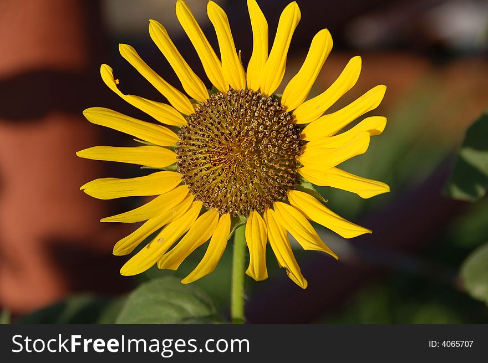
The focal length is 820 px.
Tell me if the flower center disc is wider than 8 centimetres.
Nope.
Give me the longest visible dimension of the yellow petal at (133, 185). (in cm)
Around 4 centimetres.
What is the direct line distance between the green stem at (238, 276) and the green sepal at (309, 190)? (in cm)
Around 4 centimetres.
